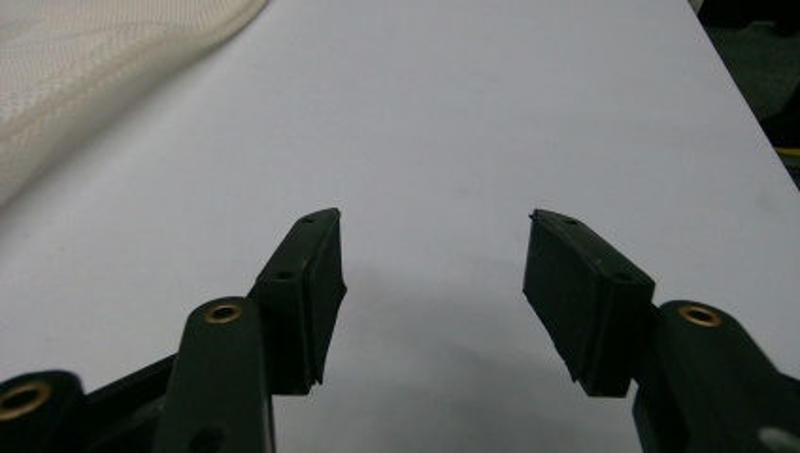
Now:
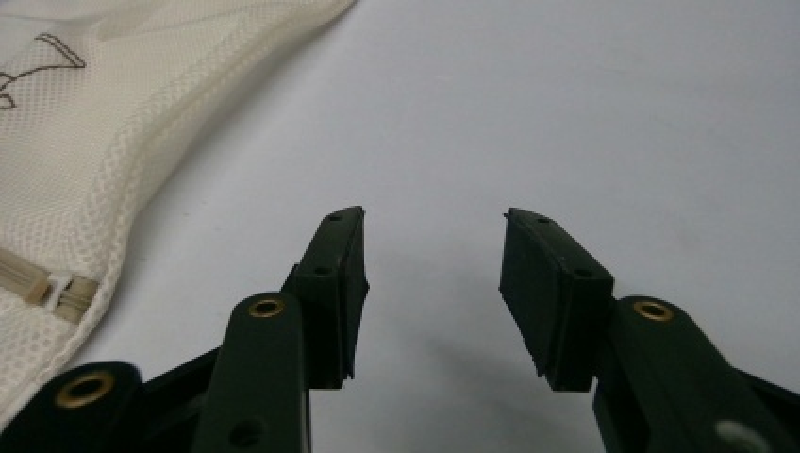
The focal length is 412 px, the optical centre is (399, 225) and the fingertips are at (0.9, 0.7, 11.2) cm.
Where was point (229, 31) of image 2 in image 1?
[93, 47]
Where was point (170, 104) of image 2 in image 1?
[9, 117]
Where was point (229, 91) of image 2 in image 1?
[90, 108]
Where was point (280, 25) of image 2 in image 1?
[153, 44]
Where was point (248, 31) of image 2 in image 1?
[113, 47]
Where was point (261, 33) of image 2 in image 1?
[129, 49]
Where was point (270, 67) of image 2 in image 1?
[145, 85]
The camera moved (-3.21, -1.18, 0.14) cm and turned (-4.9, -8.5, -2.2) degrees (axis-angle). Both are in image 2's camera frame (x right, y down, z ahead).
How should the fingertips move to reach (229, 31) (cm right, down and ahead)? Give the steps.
In image 1: (93, 47)
Lens distortion: small
Corrected for the turn = (93, 47) rotated by (4.9, 8.5, 2.2) degrees = (176, 12)
Shift in x = 176 - 229 = -53 px
Pixels from centre = 176 - 399 = -223 px
Depth = (focal length * move right - pixels from centre * move ahead) / shift = (412 * (-3.21) - (-223) * 0.14) / (-53) = (-1322.52 - (-31.22)) / (-53) = -1291.3 / (-53) = 24.4 cm
Right of the camera ~ -10.1 cm
Down from the camera ~ -11.6 cm
Offset = (right, down, depth) - fingertips = (-10.1, -11.6, 24.4) - (0.9, 0.7, 11.2) = (-11.0, -12.3, 13.2) cm
Is that point where the fingertips would close? no
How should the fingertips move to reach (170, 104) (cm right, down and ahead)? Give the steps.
In image 1: (9, 117)
Lens distortion: small
Corrected for the turn = (9, 117) rotated by (4.9, 8.5, 2.2) degrees = (108, 81)
Shift in x = 108 - 170 = -62 px
Pixels from centre = 108 - 399 = -291 px
Depth = (focal length * move right - pixels from centre * move ahead) / shift = (412 * (-3.21) - (-291) * 0.14) / (-62) = (-1322.52 - (-40.74)) / (-62) = -1281.78 / (-62) = 20.7 cm
Right of the camera = (x - centre x) * depth / focal length = (170 - 399) * 20.7 / 412 = -11.5 cm
Down from the camera = (y - centre y) * depth / focal length = (104 - 225) * 20.7 / 412 = -6.1 cm
Offset = (right, down, depth) - fingertips = (-11.5, -6.1, 20.7) - (0.9, 0.7, 11.2) = (-12.4, -6.8, 9.5) cm
Is that point where the fingertips would close? no
